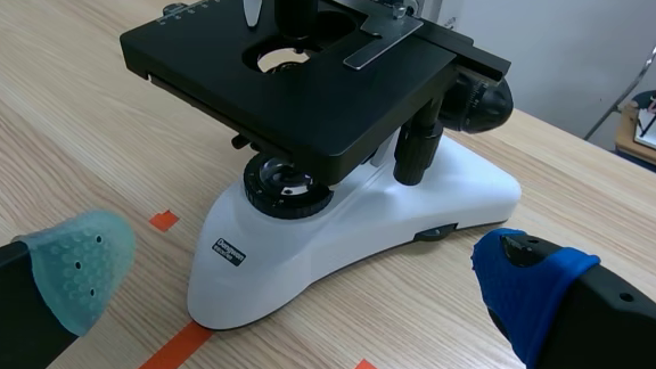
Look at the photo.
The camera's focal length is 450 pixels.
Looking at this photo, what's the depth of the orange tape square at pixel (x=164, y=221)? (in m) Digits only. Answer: 0.386
